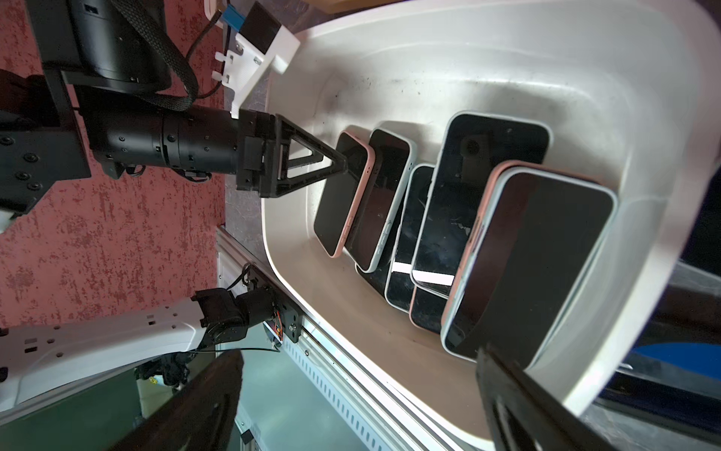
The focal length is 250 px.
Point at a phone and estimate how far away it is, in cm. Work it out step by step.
Location: (384, 194)
Endpoints: (364, 272), (396, 134)
Size in pixels = √((396 - 364)² + (272 - 134)²) = 142 px
Actual size ≈ 15.4 cm
Depth = focal length × actual size / size in pixels = 250 × 15.4 / 142 = 27.1 cm
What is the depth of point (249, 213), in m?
0.567
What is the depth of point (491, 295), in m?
0.208
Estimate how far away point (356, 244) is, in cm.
32.4
